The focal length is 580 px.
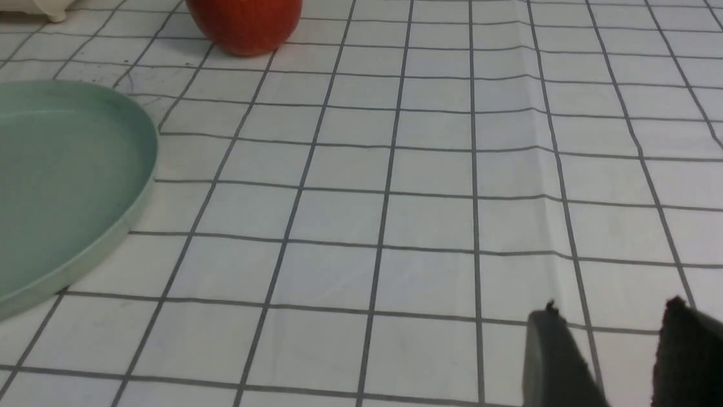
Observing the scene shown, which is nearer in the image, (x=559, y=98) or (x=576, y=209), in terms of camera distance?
(x=576, y=209)

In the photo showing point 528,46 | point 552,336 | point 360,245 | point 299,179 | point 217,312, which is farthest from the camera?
point 528,46

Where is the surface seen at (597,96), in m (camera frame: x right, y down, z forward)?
(0.151, -0.068, 0.371)

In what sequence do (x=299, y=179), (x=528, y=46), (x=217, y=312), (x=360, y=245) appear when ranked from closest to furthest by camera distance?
(x=217, y=312), (x=360, y=245), (x=299, y=179), (x=528, y=46)

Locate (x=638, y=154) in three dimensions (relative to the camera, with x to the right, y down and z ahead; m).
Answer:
(0.157, -0.028, 0.327)

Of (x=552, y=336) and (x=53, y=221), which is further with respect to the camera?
(x=53, y=221)

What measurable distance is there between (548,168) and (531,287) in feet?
0.287

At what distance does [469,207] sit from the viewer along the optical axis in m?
0.302

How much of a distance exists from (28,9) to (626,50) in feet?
1.442

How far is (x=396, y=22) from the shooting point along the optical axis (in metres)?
0.456

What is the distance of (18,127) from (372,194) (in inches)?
8.77

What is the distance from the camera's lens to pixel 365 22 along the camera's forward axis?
45.8 cm

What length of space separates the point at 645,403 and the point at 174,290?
0.204 m

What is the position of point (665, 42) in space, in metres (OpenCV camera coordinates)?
(0.220, -0.117, 0.419)

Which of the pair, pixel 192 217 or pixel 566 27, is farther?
pixel 566 27

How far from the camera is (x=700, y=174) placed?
1.027 feet

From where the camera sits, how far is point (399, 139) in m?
0.347

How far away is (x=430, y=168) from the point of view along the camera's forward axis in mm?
326

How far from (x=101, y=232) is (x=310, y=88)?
163 millimetres

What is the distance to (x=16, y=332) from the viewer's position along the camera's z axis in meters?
0.258

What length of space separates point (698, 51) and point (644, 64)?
46mm

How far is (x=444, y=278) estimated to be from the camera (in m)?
0.268

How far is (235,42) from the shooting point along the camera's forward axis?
403 mm
